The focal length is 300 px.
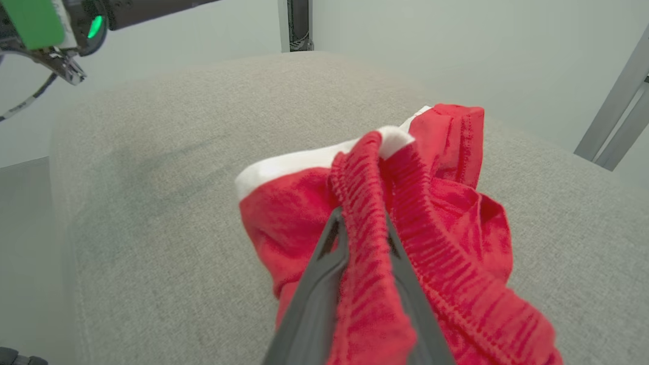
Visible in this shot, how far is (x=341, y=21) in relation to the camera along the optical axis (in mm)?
993

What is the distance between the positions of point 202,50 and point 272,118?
63.9 cm

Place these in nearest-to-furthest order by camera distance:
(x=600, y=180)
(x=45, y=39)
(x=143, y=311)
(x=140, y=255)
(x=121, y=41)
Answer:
(x=45, y=39) → (x=143, y=311) → (x=140, y=255) → (x=600, y=180) → (x=121, y=41)

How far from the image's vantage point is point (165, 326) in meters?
0.180

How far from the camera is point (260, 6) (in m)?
0.866

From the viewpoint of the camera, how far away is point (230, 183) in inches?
10.37

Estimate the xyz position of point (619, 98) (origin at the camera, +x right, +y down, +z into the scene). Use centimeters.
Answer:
(51.4, -14.9, 47.8)

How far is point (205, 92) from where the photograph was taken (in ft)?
1.336

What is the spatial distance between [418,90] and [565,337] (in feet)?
1.185

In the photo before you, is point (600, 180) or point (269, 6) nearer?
point (600, 180)

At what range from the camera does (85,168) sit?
306 mm

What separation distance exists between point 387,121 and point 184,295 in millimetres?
260

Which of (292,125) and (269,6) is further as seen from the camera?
(269,6)

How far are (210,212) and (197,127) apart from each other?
0.451ft

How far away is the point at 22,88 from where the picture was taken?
677mm

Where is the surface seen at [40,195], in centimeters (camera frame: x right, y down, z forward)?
(-65.2, 3.0, 71.3)

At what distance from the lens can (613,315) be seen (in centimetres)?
16.2

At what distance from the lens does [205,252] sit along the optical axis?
0.213 meters

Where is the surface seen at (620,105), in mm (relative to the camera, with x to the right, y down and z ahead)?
(519, -137, 480)

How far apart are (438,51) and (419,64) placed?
0.067 m

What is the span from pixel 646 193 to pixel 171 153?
0.484 m

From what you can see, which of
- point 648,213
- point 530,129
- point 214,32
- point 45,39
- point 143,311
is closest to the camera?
point 45,39

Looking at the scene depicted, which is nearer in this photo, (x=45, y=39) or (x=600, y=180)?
(x=45, y=39)
